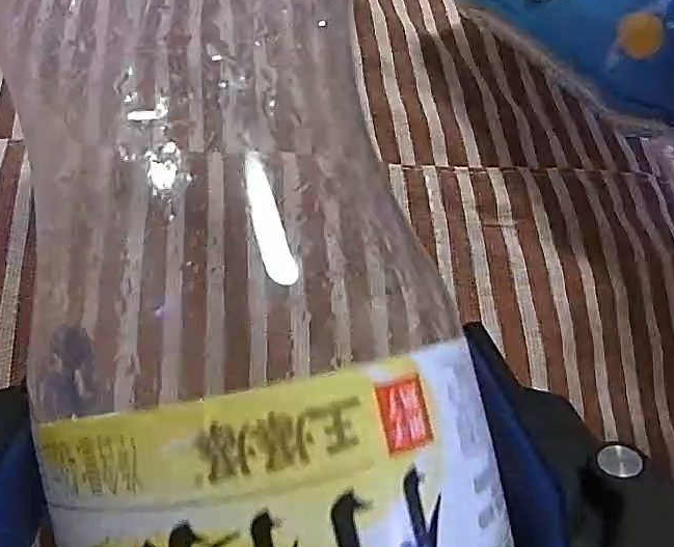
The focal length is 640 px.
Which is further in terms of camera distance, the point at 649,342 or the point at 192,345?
the point at 649,342

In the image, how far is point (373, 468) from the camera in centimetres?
7.6

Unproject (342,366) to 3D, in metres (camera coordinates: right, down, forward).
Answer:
(0.001, 0.012, 0.085)

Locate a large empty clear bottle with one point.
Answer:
(188, 130)

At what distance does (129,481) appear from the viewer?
7.5cm

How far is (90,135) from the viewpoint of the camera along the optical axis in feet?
0.331

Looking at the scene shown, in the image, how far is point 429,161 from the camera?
0.168m

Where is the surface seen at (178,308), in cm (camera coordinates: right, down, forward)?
(-2.2, 0.5, 8.8)

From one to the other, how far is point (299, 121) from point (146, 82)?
0.027 metres

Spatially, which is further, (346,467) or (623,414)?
(623,414)

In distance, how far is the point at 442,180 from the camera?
0.166 m

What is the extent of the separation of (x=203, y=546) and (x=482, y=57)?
16.6cm

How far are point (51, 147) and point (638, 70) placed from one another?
0.127 m

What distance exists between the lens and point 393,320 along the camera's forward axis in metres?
0.093

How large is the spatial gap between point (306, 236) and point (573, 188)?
106 mm

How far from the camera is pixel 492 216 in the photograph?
0.164 meters

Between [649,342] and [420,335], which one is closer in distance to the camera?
[420,335]

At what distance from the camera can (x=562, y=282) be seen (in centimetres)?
15.9
